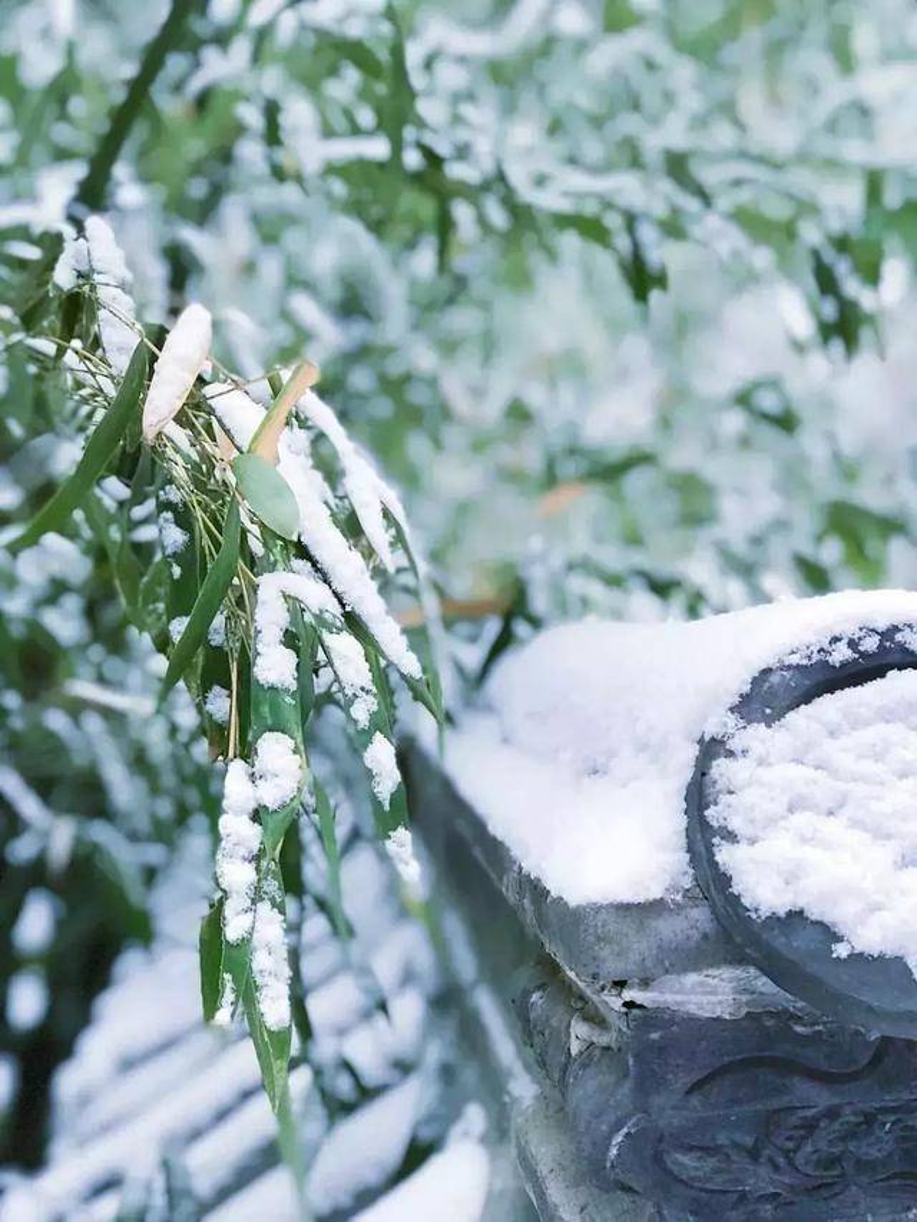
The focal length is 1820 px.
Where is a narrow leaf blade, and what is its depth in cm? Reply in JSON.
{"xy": [207, 602], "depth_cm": 60.9}
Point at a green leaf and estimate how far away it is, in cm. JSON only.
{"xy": [252, 1010], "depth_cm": 58.3}
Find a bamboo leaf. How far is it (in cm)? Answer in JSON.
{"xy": [90, 454], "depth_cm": 65.8}
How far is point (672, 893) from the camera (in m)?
0.612
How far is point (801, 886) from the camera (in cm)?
60.0
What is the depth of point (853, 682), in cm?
63.1
